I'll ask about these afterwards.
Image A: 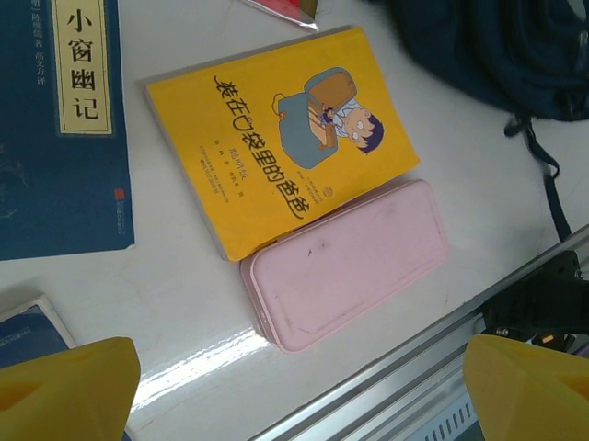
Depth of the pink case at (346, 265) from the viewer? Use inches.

Maybe 12.0 in.

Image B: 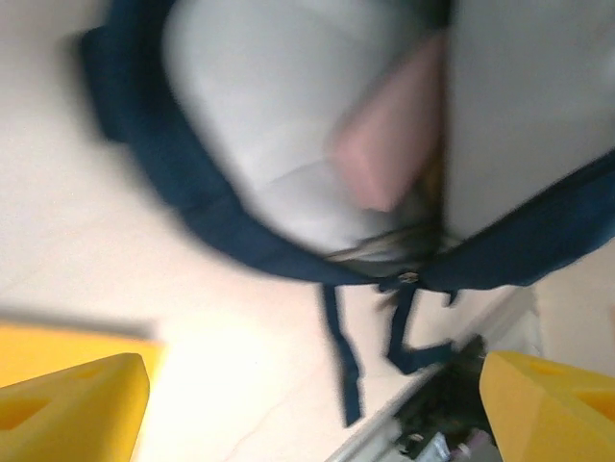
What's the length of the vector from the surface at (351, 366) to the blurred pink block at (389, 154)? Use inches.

About 8.3 in.

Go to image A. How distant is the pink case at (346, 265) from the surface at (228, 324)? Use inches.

4.2 in

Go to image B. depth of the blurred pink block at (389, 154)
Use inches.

13.7 in or so.

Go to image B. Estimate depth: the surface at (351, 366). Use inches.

About 14.8 in.

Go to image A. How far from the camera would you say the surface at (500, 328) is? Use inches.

16.6 in.

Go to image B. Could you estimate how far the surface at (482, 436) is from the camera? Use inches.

Close to 20.0 in.

